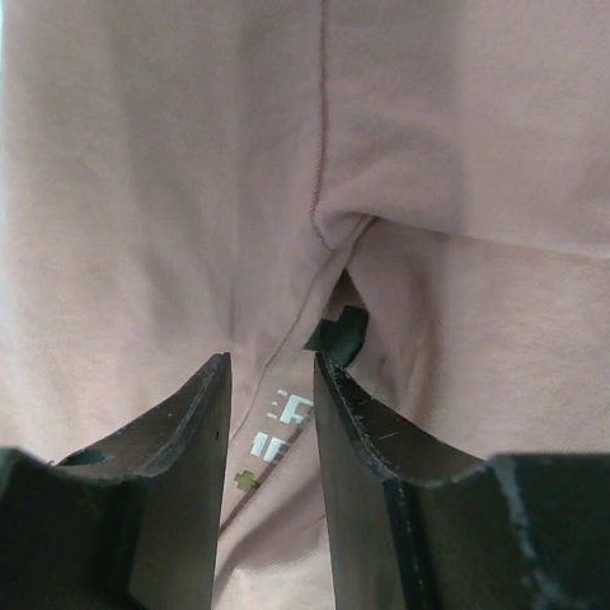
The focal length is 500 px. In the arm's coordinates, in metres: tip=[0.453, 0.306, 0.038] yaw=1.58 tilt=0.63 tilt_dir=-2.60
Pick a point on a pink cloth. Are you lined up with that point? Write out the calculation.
Pink cloth: at (209, 158)
Spot straight below the gripper: (275, 345)
Gap right in the picture ~ -0.022 m
Gap up in the picture ~ 0.056 m
Picture right, in the arm's axes = (cos(yaw), sin(yaw)) = (cos(1.58), sin(1.58)) = (-0.009, 1.000)
Picture up, in the arm's axes = (-sin(yaw), cos(yaw)) = (-1.000, -0.009)
Move = gap right * picture right + gap up * picture up = -0.022 * (-0.009, 1.000) + 0.056 * (-1.000, -0.009) = (-0.056, -0.023) m
New position = tip + move = (0.453, 0.306) + (-0.056, -0.023) = (0.397, 0.283) m
Distance to move = sqrt((-0.056)**2 + (-0.023)**2) = 0.061 m
Lined up (within 0.02 m)? 0.061 >= 0.02, so no
